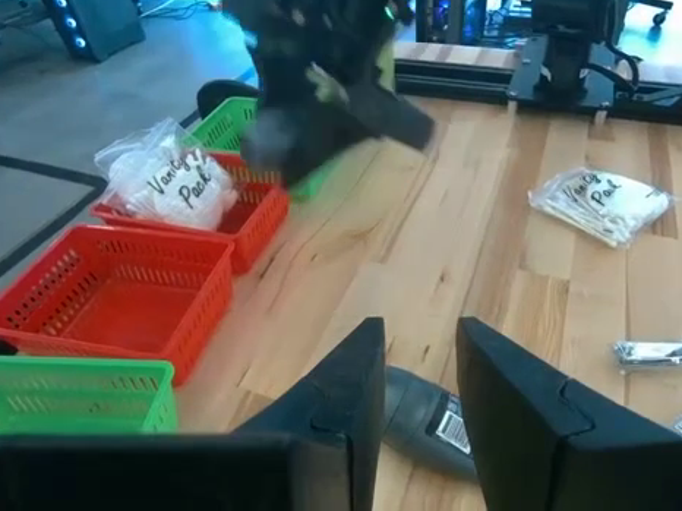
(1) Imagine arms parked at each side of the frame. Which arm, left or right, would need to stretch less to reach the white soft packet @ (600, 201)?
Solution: right
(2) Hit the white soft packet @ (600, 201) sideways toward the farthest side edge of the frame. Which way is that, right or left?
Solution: left
